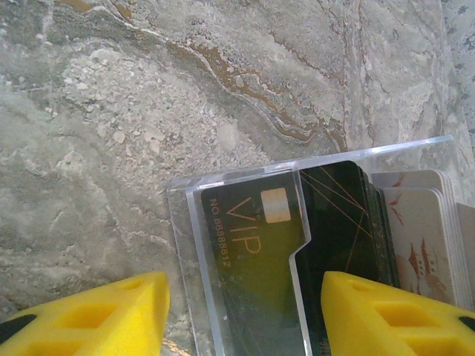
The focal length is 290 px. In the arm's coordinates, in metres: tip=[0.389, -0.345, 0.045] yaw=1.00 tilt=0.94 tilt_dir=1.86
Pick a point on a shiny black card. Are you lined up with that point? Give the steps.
Shiny black card: at (245, 267)
Going straight down, the gripper lands at: (236, 286)
Gap right in the picture ≈ 0.002 m
Gap up in the picture ≈ 0.006 m
Picture right, in the arm's axes = (cos(yaw), sin(yaw)) = (cos(1.00), sin(1.00)) = (0.540, 0.841)
Picture up, in the arm's axes = (-sin(yaw), cos(yaw)) = (-0.841, 0.540)
Move = gap right × picture right + gap up × picture up = 0.002 × (0.540, 0.841) + 0.006 × (-0.841, 0.540) = (-0.004, 0.005) m
New position = tip + move = (0.389, -0.345) + (-0.004, 0.005) = (0.385, -0.340) m
Length of the move = √((-0.004)² + 0.005²) = 0.006 m
Lined up (within 0.02 m)? 0.006 < 0.02, so yes
